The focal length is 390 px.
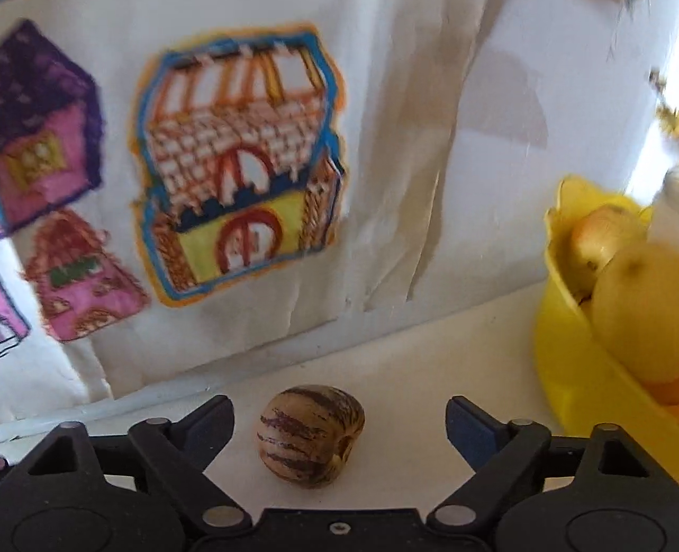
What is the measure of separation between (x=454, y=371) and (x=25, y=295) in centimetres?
22.9

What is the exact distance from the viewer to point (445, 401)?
0.215m

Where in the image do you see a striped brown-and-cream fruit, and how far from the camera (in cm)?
(312, 435), 15.7 cm

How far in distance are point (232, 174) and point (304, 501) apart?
5.97 inches

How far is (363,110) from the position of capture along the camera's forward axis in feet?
0.460

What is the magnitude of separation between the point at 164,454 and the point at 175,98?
0.335 feet

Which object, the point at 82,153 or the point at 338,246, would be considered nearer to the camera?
the point at 82,153

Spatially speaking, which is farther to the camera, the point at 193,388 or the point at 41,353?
the point at 193,388

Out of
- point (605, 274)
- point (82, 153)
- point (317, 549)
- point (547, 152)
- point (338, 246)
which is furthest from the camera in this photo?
point (547, 152)

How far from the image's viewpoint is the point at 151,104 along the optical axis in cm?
10.7

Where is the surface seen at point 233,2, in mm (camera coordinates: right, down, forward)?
(-32, -84, 97)

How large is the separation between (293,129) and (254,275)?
64 millimetres

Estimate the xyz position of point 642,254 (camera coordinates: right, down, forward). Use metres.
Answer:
(0.108, -0.010, 0.112)

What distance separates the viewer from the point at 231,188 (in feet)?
0.452

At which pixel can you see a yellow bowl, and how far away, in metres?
(574, 366), 0.165 metres

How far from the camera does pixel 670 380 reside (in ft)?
0.360

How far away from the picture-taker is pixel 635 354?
0.368 ft

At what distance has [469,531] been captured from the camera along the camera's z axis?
0.164ft

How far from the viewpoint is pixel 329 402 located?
168mm
